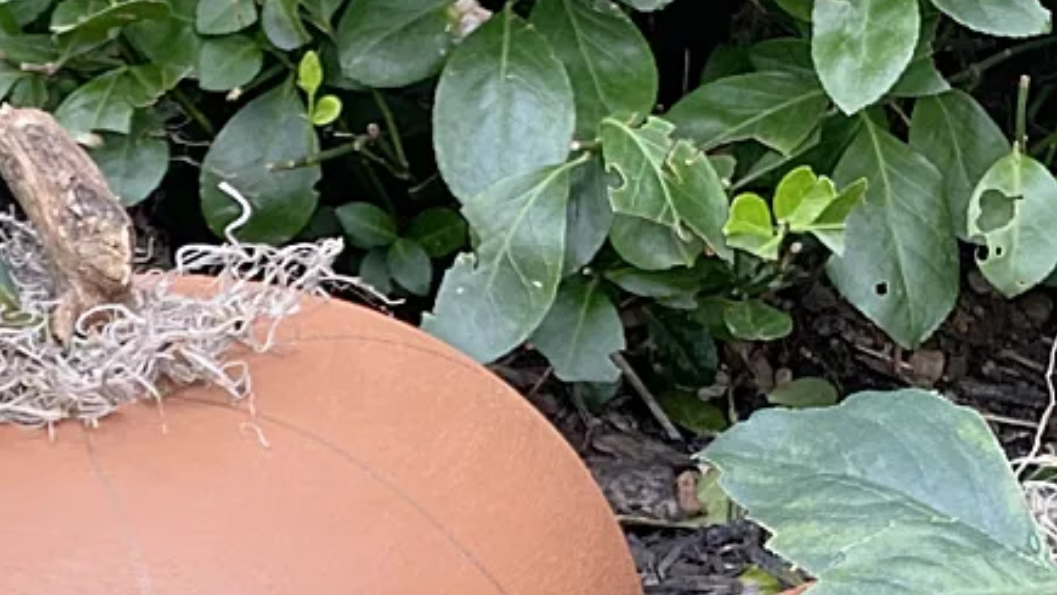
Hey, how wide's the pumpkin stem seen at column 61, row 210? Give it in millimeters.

approximately 25 mm

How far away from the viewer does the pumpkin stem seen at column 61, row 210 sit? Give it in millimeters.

approximately 910 mm

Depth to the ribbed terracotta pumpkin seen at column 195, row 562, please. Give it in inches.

approximately 34.9 in

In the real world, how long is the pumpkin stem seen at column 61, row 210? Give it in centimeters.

approximately 6.5 cm

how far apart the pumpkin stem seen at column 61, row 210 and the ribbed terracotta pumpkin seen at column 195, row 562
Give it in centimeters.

approximately 11.3 cm

